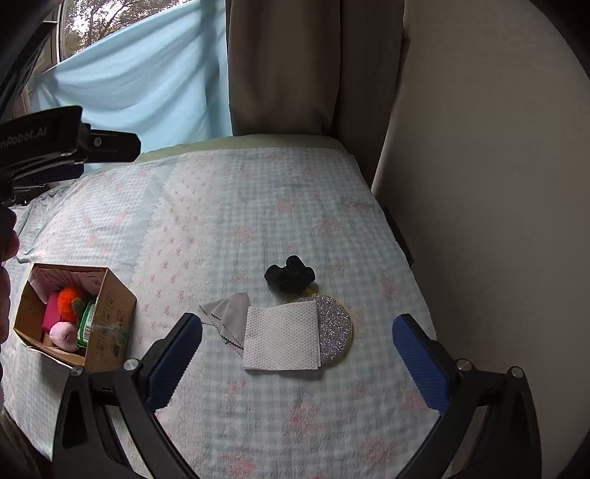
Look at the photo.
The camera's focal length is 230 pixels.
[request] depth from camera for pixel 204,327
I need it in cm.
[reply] 32.0 centimeters
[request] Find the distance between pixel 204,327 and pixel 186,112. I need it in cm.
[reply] 94.1 centimeters
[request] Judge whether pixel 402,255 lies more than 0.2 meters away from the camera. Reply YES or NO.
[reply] YES
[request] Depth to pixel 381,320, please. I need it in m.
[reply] 0.329 meters
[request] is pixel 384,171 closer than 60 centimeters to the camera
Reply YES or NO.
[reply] NO
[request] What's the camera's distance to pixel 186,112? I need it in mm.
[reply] 778 millimeters
